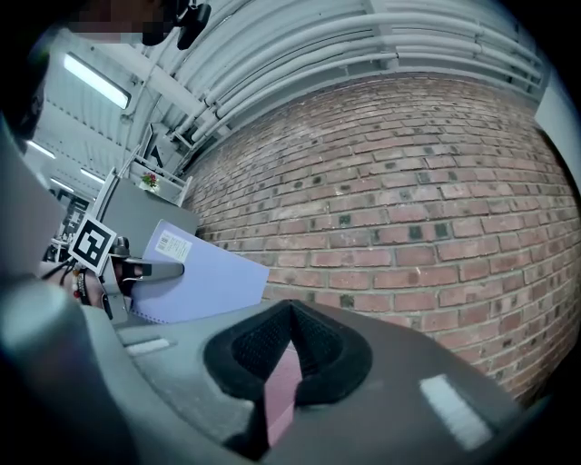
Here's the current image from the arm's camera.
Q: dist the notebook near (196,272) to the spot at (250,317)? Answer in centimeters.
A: Around 21.9 centimeters.
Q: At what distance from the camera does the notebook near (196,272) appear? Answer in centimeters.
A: Close to 22.5 centimeters.
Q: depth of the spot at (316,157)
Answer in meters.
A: I'd say 0.542 meters.
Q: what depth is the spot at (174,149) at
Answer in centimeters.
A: Maybe 131.8 centimeters.
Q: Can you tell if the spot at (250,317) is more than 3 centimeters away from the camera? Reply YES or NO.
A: YES.
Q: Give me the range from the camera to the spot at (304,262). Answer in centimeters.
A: I'd say 42.9 centimeters.
